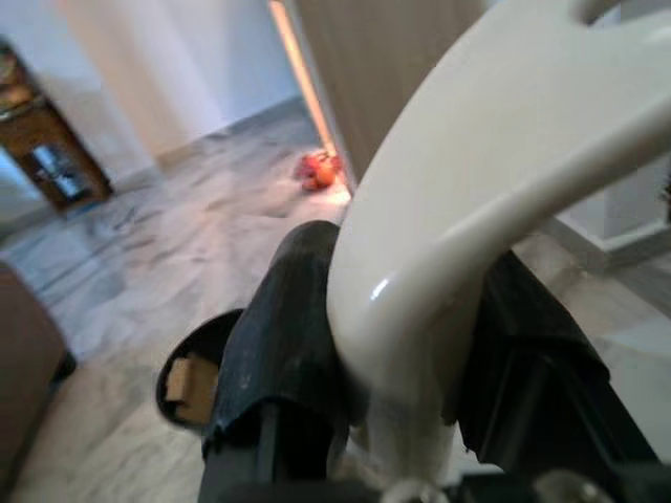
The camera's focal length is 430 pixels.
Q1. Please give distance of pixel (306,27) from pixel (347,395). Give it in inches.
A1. ~40.4 in

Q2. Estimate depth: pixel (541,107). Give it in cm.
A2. I'd estimate 5.3 cm.

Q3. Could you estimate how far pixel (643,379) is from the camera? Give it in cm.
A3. Roughly 80.4 cm from the viewpoint.

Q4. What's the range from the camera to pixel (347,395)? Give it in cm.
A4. 6.3 cm from the camera.

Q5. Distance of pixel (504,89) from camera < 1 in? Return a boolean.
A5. false

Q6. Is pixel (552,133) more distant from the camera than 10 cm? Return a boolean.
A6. false

